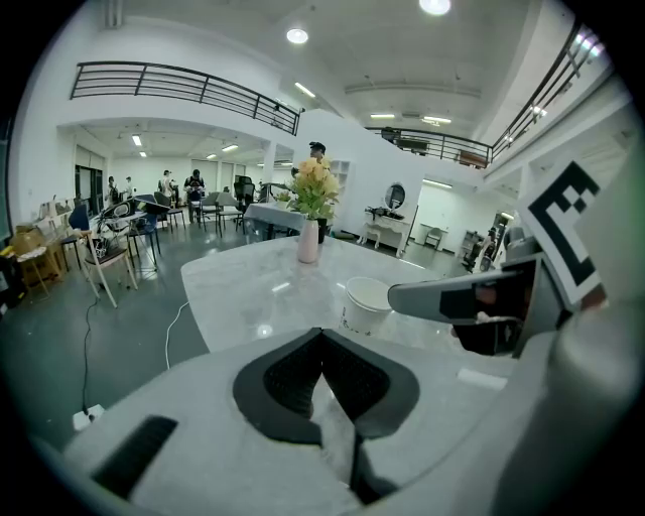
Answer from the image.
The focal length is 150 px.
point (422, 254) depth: 3.7 meters
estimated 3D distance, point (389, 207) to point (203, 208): 4.1 meters
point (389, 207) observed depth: 3.3 meters
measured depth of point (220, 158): 4.1 meters
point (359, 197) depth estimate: 3.6 meters
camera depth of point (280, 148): 4.3 meters
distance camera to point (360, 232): 3.8 meters
